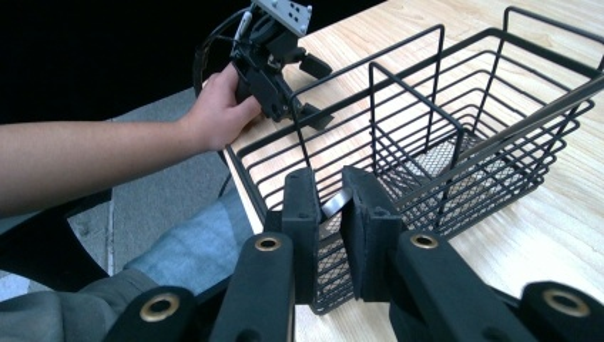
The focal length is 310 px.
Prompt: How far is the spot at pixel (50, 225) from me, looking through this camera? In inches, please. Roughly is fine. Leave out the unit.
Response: 16

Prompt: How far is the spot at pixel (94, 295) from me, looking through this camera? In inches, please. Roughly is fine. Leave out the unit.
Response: 12

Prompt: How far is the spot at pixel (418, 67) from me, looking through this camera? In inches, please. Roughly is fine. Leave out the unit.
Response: 8

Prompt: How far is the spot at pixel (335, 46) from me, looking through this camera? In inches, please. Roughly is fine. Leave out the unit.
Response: 18

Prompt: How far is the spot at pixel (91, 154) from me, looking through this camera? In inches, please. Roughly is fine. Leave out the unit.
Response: 12

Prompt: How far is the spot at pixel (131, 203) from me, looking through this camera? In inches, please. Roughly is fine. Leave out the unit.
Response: 51

